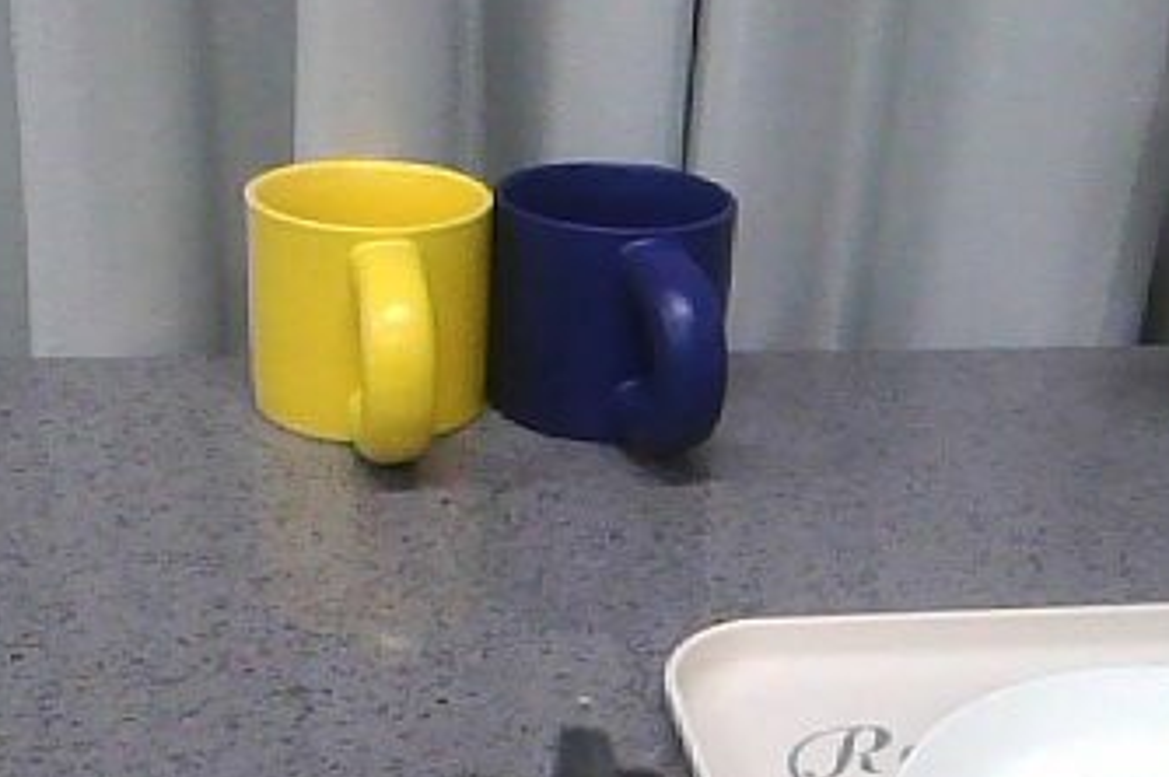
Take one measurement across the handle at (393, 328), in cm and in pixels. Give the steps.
True span ≈ 7.4 cm
Endpoints: (393, 243), (393, 463)
Span in pixels = 463 - 243 = 220 px
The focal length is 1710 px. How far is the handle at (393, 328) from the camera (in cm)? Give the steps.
Distance = focal length · true span / span in pixels = 1710 · 7.4 / 220 = 57.5 cm
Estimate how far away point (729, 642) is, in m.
0.49
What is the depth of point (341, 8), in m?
0.63
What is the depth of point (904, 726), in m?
0.47
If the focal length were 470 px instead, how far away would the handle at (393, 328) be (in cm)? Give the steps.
Distance = focal length · true span / span in pixels = 470 · 7.4 / 220 = 15.8 cm
